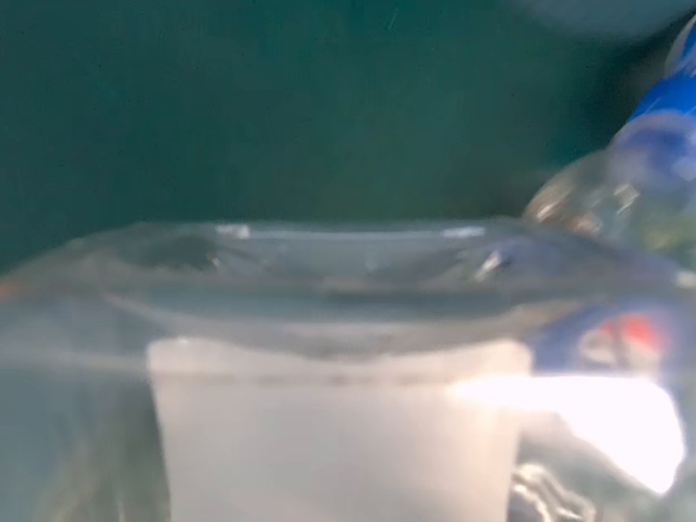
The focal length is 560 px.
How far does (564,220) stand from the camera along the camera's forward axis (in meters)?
0.173

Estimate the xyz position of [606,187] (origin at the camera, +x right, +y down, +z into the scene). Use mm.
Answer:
(74, -18, 170)

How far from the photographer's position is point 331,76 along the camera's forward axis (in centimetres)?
18.4

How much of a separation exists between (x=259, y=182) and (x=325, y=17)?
51 mm

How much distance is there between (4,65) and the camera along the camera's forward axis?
0.159 metres

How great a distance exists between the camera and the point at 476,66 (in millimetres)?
198

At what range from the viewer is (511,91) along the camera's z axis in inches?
7.94

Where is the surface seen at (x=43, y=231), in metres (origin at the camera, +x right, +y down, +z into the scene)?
(-0.086, -0.007, 0.158)

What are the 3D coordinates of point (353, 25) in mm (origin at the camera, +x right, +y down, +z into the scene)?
(1, -65, 187)

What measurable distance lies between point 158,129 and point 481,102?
0.104 metres

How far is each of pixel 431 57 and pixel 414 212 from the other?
0.046 metres

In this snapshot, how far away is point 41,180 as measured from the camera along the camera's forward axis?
0.159m

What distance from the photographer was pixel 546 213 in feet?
0.585

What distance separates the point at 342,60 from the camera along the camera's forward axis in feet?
0.609

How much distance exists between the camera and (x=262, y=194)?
6.93 inches
